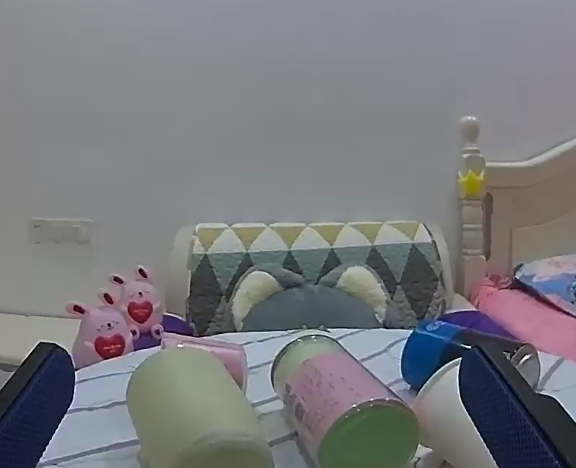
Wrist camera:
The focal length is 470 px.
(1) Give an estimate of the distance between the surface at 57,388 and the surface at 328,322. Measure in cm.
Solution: Somewhere around 93.7 cm.
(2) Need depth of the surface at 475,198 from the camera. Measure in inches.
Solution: It's 50.0 in away.
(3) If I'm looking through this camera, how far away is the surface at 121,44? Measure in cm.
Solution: Close to 131.9 cm.
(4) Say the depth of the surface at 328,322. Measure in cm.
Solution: Its depth is about 100.9 cm.
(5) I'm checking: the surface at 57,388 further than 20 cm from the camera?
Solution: no
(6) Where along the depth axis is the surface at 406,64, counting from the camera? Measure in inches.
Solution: It's about 51.0 in away.
